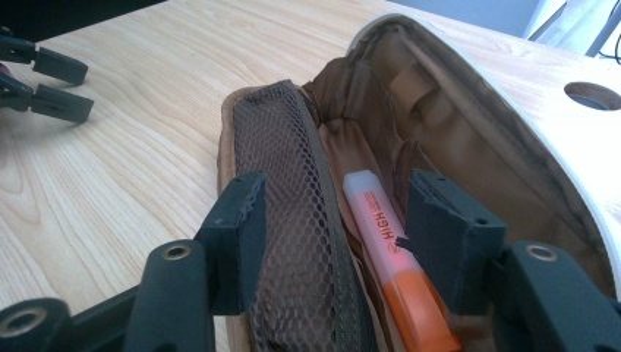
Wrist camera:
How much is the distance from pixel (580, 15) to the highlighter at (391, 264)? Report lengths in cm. 255.4
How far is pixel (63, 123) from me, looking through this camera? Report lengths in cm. 29.0
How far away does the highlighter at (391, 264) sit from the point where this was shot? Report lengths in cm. 17.5
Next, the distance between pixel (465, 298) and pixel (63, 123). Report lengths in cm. 34.8
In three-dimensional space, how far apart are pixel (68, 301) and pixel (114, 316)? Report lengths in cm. 16.2
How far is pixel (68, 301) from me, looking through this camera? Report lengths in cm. 17.9
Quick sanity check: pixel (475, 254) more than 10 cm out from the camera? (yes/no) no
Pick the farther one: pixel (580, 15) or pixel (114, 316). pixel (580, 15)
